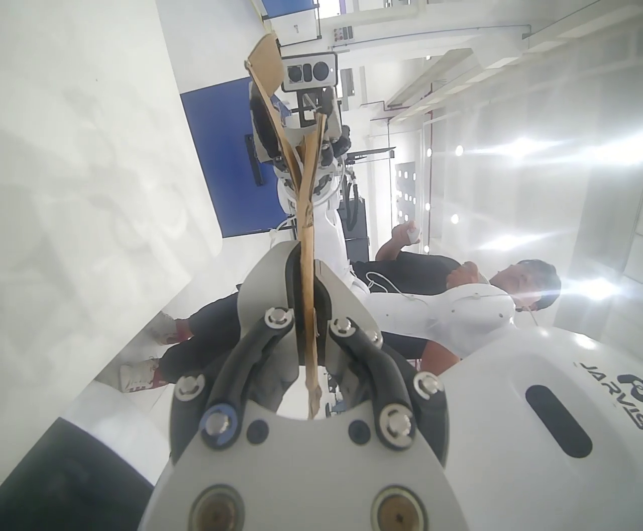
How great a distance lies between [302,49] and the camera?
5.13 meters

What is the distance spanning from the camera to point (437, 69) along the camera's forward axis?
6.14m

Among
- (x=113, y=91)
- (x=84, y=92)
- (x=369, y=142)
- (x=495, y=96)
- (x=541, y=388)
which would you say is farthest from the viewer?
(x=369, y=142)

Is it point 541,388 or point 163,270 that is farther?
point 163,270

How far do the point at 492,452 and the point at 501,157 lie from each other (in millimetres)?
7597

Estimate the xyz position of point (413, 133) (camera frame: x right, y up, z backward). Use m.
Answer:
(3.235, 4.201, -7.516)

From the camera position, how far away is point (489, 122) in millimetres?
5738

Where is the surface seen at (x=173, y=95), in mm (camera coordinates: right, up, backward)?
(-289, 353, -478)

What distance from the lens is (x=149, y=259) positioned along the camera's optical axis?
37.6 centimetres

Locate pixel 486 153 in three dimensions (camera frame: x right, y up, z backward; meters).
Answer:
(4.473, 2.887, -5.959)

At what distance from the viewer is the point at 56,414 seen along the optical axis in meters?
0.22

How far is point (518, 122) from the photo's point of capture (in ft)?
16.95

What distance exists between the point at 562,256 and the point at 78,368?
7.58 m

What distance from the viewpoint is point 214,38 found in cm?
228.5

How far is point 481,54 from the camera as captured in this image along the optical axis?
4852mm

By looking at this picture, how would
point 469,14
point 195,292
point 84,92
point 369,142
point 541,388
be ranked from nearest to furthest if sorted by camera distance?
point 541,388 < point 84,92 < point 195,292 < point 469,14 < point 369,142

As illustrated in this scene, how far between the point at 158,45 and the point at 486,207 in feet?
25.08

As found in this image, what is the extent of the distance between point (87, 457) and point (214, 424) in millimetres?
719

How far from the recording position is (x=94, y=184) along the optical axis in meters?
0.29

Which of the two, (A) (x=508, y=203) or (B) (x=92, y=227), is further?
(A) (x=508, y=203)

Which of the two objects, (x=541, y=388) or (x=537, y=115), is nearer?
(x=541, y=388)

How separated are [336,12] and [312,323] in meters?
7.50

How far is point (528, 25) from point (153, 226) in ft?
26.01
